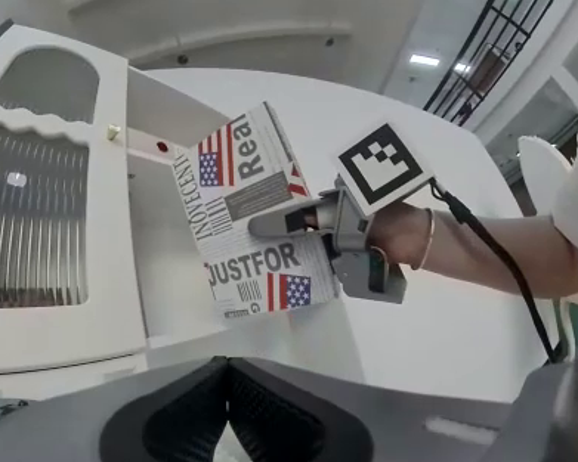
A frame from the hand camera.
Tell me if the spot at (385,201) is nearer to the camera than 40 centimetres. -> yes
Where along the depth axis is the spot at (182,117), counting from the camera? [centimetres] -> Roughly 60.9 centimetres.
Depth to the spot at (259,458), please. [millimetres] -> I'd estimate 70 millimetres.
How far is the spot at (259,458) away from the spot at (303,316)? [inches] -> Looks like 32.0 inches.
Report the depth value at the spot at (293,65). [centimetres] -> The depth is 310.3 centimetres.
